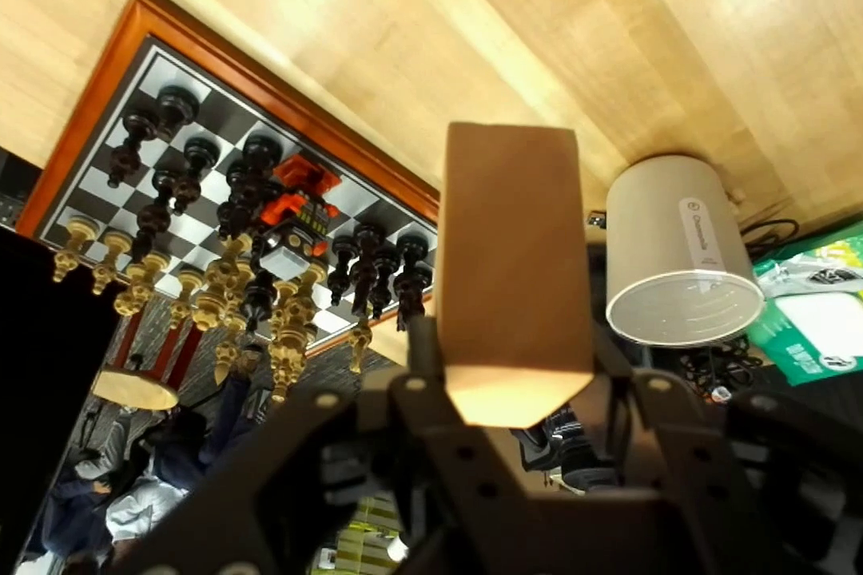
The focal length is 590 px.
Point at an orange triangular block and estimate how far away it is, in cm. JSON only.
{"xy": [515, 239], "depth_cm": 15.6}
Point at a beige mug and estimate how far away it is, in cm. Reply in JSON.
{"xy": [663, 208], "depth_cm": 42.1}
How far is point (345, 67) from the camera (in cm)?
41.6
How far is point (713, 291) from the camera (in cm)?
43.7
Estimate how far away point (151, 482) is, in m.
2.814
